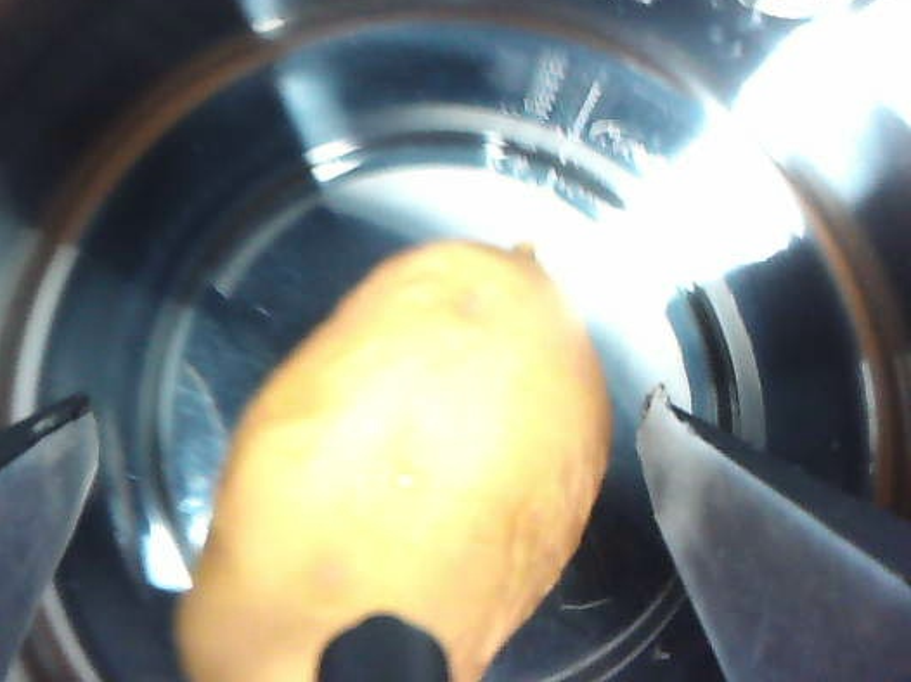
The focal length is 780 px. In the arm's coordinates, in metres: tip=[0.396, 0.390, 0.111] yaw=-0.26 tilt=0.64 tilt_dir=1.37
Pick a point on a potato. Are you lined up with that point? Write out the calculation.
Potato: pixel (400, 457)
Where the gripper would land if lowered vertically: (369, 414)
Offset right in the image ≈ 0.005 m
Offset up in the image ≈ -0.007 m
Image right, in the arm's axes = (cos(yaw), sin(yaw)) = (cos(-0.26), sin(-0.26)) = (0.966, -0.257)
Image up, in the arm's axes = (-sin(yaw), cos(yaw)) = (0.257, 0.966)
Move = offset right · image right + offset up · image up = 0.005 · (0.966, -0.257) + (-0.007) · (0.257, 0.966) = (0.003, -0.008) m
Target = tip + move = (0.396, 0.390) + (0.003, -0.008) = (0.399, 0.382) m
Length of the move = √(0.003² + (-0.008)²) = 0.009 m
Lined up (within 0.02 m)? 0.009 < 0.02, so yes
